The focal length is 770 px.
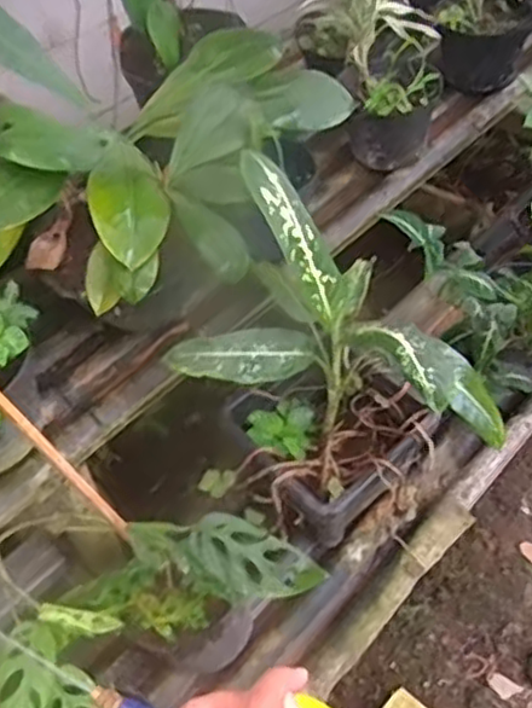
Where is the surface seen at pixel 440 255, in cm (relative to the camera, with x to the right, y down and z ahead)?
(26.8, -15.0, 115.4)

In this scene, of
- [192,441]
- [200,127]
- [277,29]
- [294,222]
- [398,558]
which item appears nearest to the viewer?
[294,222]

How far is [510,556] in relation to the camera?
1.64m

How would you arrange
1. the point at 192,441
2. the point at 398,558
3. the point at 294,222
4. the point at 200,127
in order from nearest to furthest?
the point at 294,222 → the point at 200,127 → the point at 398,558 → the point at 192,441

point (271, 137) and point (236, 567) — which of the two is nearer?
point (236, 567)

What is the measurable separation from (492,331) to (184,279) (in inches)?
17.44

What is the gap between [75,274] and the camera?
1.02m

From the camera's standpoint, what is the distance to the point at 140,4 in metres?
1.22

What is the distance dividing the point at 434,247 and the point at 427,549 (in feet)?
1.50

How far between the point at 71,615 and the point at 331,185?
0.77 meters

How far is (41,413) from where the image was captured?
39.72 inches

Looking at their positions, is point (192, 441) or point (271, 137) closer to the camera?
point (271, 137)

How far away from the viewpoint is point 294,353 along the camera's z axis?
0.96m

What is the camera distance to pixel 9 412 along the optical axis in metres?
0.83

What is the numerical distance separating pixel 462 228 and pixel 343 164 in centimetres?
105.6

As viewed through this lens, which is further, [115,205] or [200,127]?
[200,127]

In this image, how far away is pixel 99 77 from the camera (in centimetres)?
151.1

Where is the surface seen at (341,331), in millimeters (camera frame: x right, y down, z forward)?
(96, -28, 946)

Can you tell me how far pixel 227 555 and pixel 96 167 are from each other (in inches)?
19.08

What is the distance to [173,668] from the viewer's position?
102.7cm

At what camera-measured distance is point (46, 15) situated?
5.856ft

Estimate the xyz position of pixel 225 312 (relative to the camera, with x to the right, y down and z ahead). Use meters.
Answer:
(-0.053, -0.059, 1.093)

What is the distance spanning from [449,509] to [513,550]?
1.833 ft
